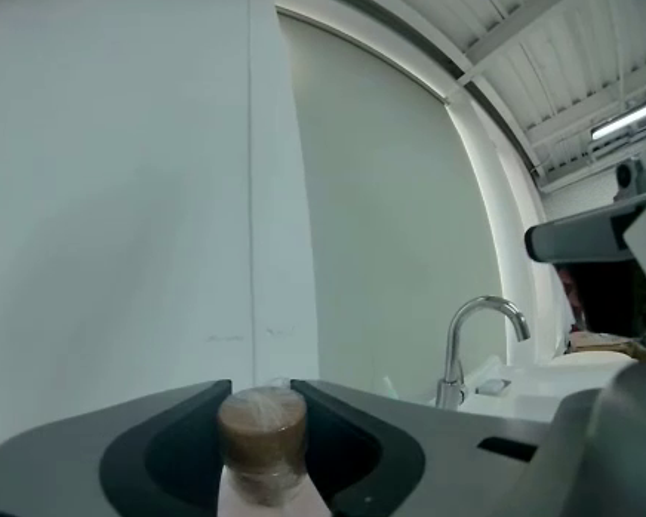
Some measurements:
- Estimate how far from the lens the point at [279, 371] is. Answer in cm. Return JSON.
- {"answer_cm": 26.5}
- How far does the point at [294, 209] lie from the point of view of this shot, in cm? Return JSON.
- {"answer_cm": 33.6}
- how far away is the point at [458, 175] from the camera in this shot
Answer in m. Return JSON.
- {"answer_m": 1.269}
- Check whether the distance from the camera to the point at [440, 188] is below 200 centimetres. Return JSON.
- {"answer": true}
